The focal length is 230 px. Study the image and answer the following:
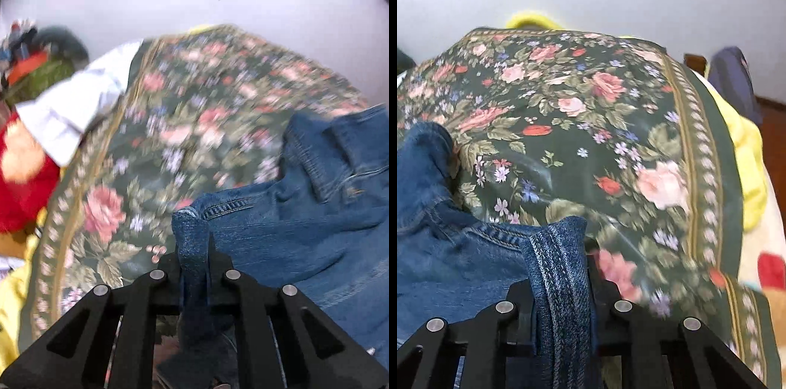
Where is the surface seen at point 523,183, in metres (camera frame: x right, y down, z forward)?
(-0.051, -0.009, 0.169)

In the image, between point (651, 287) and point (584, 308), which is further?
point (651, 287)

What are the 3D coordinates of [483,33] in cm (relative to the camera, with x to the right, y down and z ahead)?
(-25.8, -42.0, 43.1)

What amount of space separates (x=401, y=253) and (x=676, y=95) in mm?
370

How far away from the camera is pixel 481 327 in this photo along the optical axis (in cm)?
6.0

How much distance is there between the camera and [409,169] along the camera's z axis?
0.152 metres

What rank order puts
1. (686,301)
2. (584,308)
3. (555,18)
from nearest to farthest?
(584,308), (686,301), (555,18)

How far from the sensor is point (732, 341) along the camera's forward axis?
4.10 inches

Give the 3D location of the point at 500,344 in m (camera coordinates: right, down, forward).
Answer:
(-0.027, 0.047, 0.057)

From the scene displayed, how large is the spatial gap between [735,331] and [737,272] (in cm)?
8.7

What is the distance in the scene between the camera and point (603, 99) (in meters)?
0.277

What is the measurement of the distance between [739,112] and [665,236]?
45.88 inches

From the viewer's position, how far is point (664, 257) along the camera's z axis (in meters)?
0.143

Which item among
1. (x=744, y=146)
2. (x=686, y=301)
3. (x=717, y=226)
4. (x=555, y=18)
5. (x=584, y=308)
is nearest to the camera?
(x=584, y=308)

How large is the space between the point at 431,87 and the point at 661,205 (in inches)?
20.92

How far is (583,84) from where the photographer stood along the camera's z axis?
11.07 inches

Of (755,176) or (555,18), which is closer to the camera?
(755,176)

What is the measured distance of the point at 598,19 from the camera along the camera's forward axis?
952 millimetres

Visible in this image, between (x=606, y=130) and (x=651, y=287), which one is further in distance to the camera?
(x=606, y=130)

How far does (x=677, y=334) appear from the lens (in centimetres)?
6.5

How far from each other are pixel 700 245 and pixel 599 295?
14.3cm

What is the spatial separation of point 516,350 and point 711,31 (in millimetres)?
1465

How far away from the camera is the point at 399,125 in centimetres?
35.3
